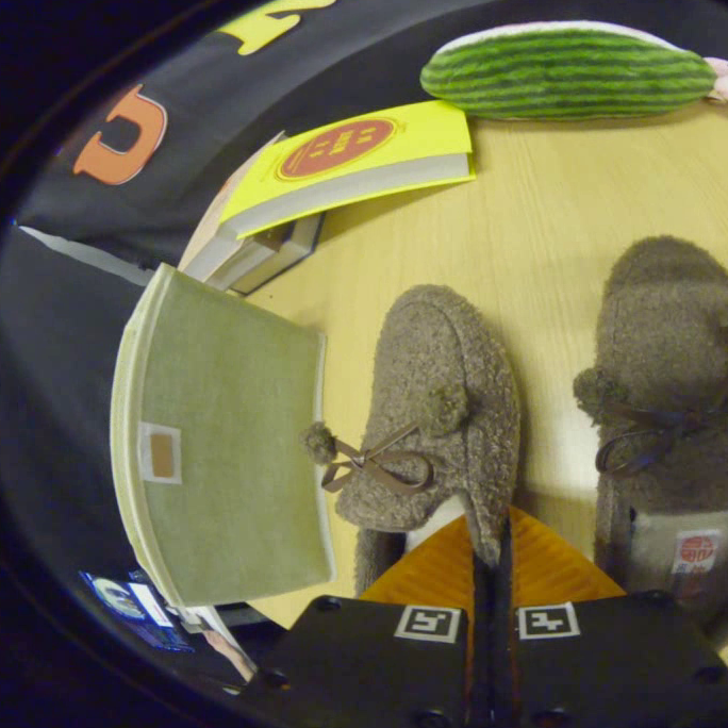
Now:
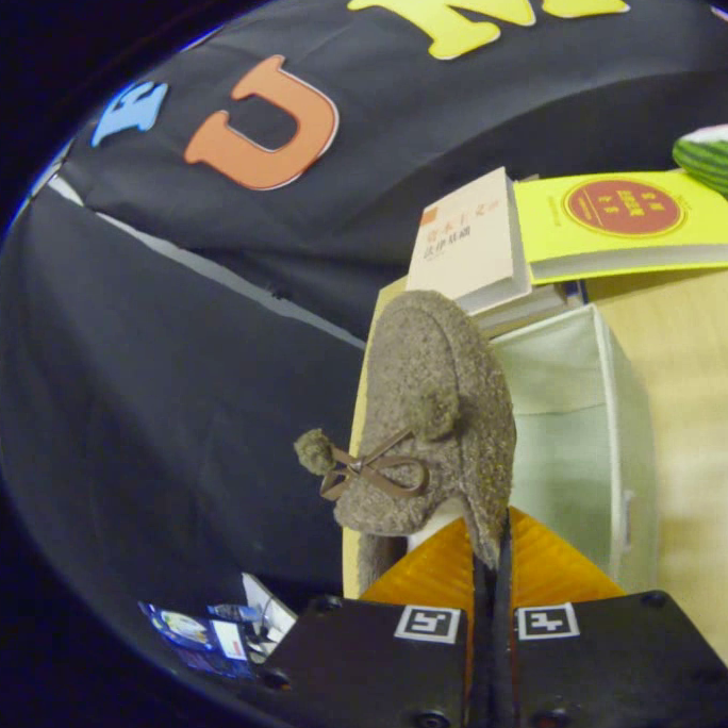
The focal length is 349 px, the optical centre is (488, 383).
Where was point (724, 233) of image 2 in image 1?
[414, 150]
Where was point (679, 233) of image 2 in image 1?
[360, 161]
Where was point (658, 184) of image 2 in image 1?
[394, 116]
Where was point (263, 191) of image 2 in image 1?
[119, 185]
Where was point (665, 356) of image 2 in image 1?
[343, 294]
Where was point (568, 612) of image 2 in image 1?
on the gripper
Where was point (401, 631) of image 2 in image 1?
on the gripper
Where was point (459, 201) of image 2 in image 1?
[240, 168]
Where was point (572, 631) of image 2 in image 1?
on the gripper
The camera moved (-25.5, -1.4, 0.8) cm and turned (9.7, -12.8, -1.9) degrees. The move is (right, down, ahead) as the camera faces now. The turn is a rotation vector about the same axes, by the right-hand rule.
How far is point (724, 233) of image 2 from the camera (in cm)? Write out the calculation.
In image 1: (414, 150)
Lens distortion: too large to triangulate
Depth by eye ≈ 28.9 cm
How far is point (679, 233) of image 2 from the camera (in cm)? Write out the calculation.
In image 1: (360, 161)
Lens distortion: too large to triangulate
Depth by eye ≈ 30.3 cm
